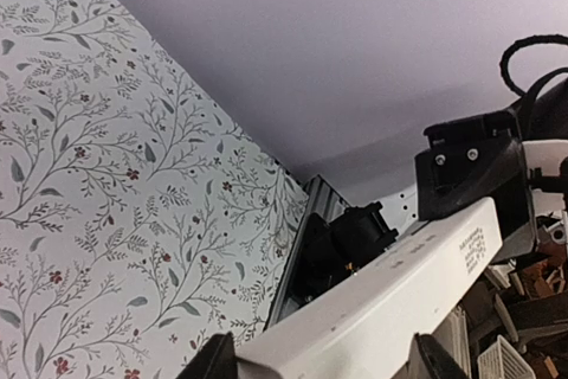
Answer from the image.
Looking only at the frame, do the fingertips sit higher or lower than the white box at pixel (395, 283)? lower
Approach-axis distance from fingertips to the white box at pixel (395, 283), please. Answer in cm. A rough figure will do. 3
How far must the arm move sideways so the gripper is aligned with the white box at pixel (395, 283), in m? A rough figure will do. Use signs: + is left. -0.02
